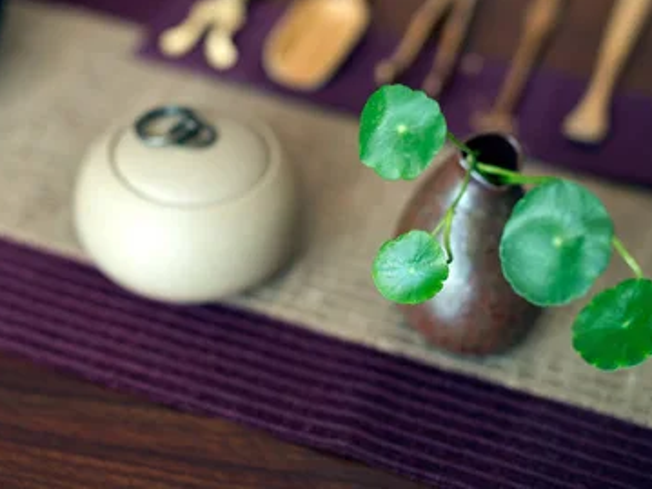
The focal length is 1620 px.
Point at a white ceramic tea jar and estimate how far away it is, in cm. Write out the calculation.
Position in the image: (186, 204)
Edge pixels: (75, 200), (295, 209)
Apparent span = sqrt((295 - 75)^2 + (209 - 200)^2) = 220 px
Actual span: about 9.6 cm
Distance = focal length * actual span / apparent span = 1620 * 9.6 / 220 = 70.7 cm
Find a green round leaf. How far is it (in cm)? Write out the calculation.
Position in the image: (556, 244)
Edge pixels: (533, 302), (580, 186)
Apparent span = sqrt((580 - 533)^2 + (302 - 186)^2) = 125 px
Actual span: about 4.5 cm
Distance = focal length * actual span / apparent span = 1620 * 4.5 / 125 = 58.3 cm
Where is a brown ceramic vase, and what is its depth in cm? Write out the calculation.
Position in the image: (474, 255)
Edge pixels: (471, 139), (473, 353)
Apparent span = sqrt((473 - 471)^2 + (353 - 139)^2) = 214 px
Actual span: about 9.1 cm
Distance = focal length * actual span / apparent span = 1620 * 9.1 / 214 = 68.9 cm
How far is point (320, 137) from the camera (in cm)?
84.4
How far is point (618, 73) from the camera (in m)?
0.890
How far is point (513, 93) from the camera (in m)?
0.865
